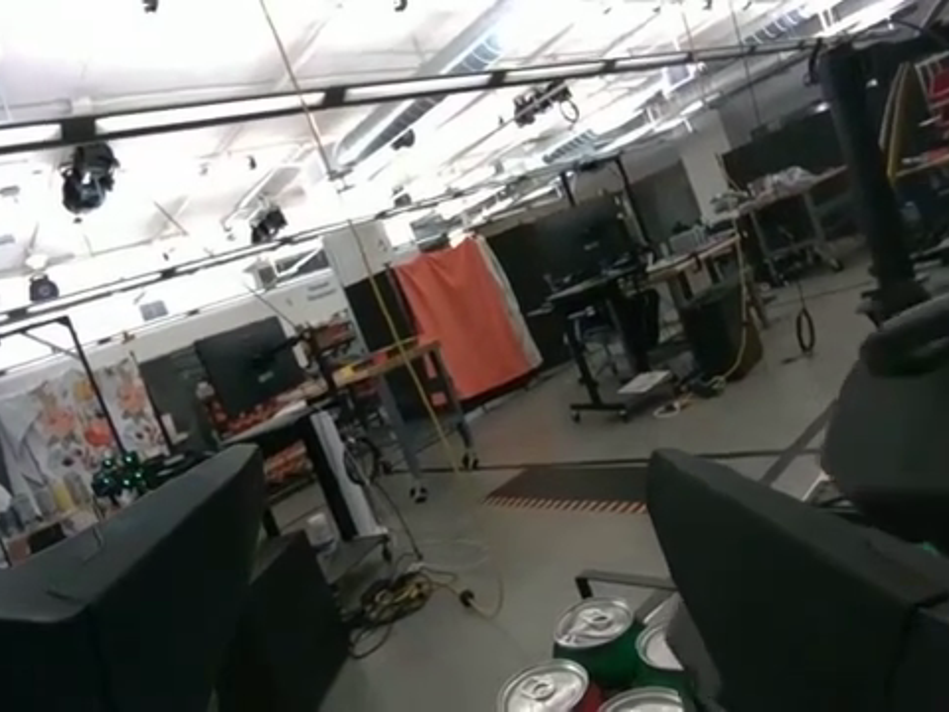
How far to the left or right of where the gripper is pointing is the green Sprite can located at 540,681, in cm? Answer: right by 7.2 cm
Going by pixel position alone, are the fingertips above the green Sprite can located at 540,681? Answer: yes
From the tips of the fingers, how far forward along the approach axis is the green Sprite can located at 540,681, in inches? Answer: 7.5 in
